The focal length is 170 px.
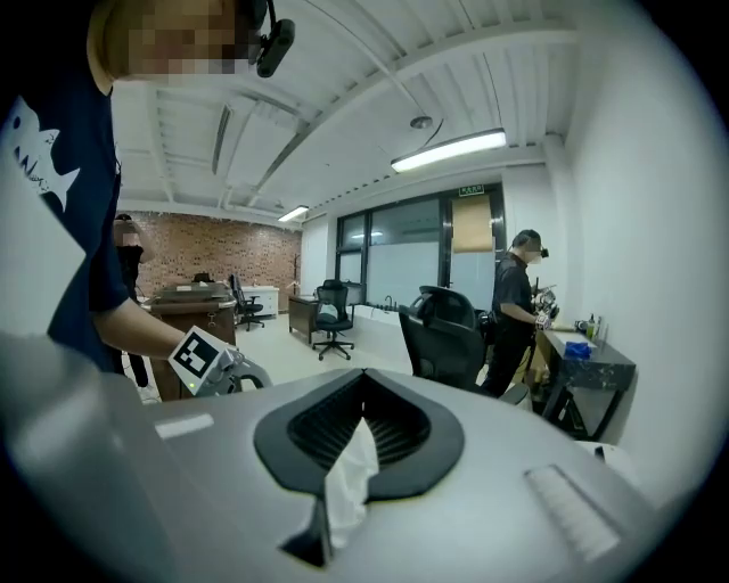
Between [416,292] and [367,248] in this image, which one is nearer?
[416,292]

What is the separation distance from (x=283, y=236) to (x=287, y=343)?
3126 millimetres

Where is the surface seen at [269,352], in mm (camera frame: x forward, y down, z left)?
(2292, 998, 1431)

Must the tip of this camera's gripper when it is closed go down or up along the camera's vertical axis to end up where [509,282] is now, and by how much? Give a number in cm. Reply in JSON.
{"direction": "up", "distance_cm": 7.2}

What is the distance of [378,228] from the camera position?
3404 millimetres

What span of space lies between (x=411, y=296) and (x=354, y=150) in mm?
2420

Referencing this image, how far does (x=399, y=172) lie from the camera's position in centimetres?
253.6

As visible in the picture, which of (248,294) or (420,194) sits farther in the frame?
(248,294)

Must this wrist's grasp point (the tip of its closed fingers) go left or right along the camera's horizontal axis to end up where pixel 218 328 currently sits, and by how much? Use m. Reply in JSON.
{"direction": "left", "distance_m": 0.620}

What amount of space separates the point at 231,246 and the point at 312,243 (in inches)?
81.41

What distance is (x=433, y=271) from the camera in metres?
2.663

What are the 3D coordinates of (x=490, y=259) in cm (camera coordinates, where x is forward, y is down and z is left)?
(208.5, -37.6, -175.3)

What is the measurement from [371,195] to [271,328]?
3374 mm

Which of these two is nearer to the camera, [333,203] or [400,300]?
[400,300]

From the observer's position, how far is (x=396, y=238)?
10.264 ft

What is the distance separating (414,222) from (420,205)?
0.322 meters

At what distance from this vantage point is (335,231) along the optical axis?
13.618 feet

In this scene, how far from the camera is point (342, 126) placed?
1.509 m

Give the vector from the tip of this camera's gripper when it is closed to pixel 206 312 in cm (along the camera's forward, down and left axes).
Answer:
(44.2, 5.5, 63.5)

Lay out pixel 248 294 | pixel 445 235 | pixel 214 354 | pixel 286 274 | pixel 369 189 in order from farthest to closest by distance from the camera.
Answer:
pixel 286 274 > pixel 248 294 > pixel 369 189 > pixel 445 235 > pixel 214 354

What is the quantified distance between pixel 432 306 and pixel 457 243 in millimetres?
2181

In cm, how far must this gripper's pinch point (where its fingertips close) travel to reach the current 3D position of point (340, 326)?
234.3

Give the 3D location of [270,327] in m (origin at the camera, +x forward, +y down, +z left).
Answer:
(3.394, 0.897, 2.039)

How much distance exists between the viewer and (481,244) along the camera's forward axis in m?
2.153

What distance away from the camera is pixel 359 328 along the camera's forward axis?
2699mm

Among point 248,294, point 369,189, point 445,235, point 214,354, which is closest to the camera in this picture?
point 214,354

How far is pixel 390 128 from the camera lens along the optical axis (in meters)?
1.524
